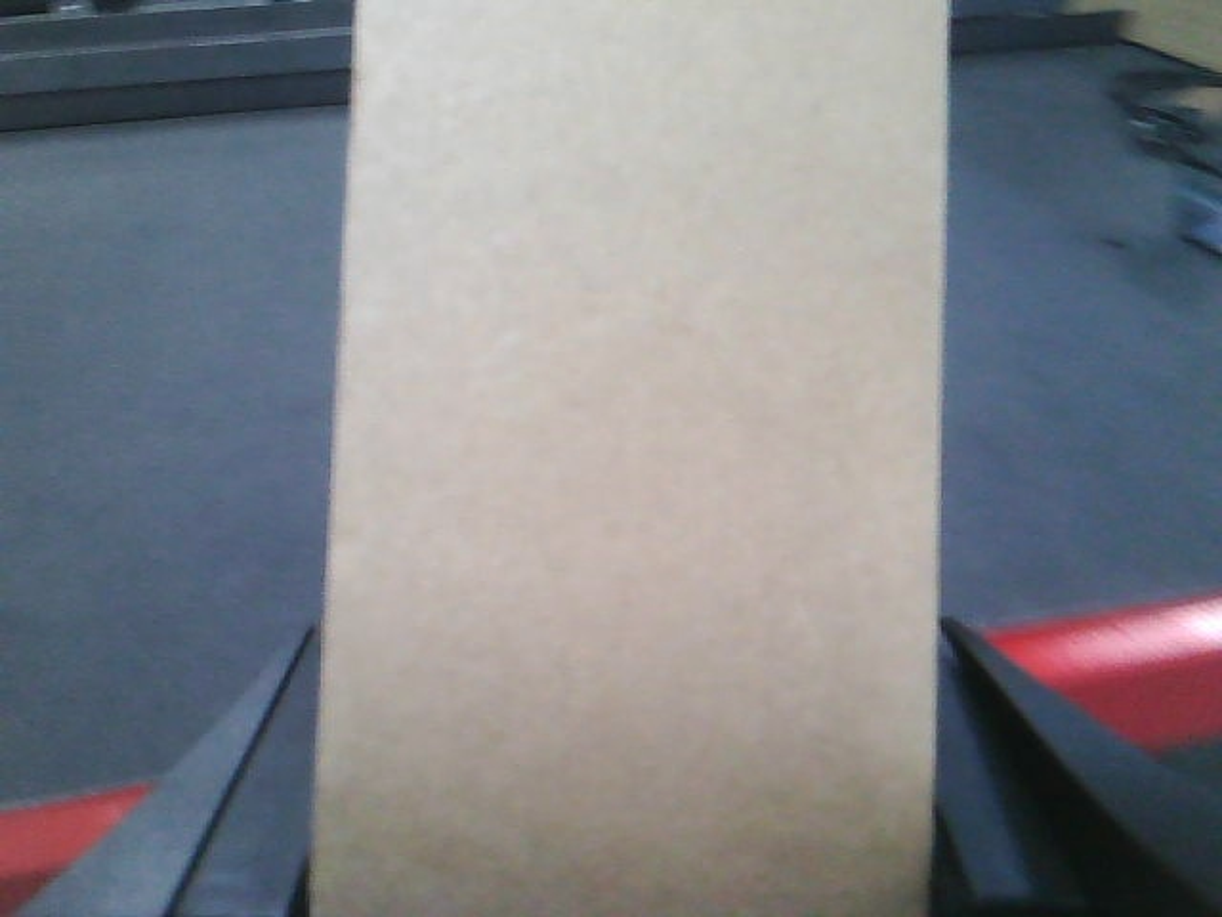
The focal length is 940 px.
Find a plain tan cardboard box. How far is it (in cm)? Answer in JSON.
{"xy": [631, 440], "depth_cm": 8.2}
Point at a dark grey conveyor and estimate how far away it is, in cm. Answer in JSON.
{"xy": [174, 383], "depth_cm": 68.9}
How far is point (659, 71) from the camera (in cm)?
8.4
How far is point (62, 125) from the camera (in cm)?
106.3
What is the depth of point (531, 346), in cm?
8.3
